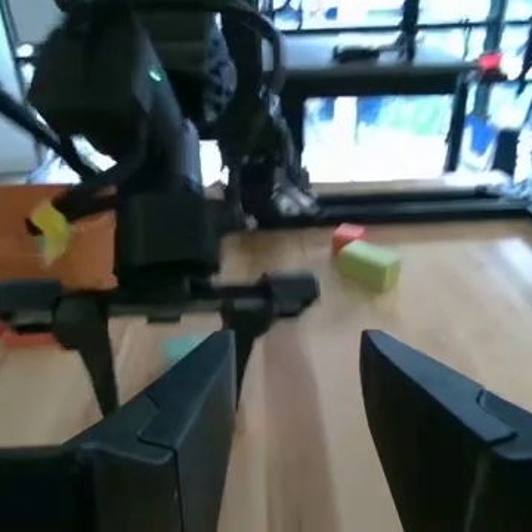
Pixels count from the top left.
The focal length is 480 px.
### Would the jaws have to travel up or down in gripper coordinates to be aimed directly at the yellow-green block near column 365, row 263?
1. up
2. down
2.

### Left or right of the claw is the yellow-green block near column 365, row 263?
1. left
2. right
2.

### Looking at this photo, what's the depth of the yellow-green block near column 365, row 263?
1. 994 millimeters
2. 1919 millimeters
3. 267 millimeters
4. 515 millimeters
4.

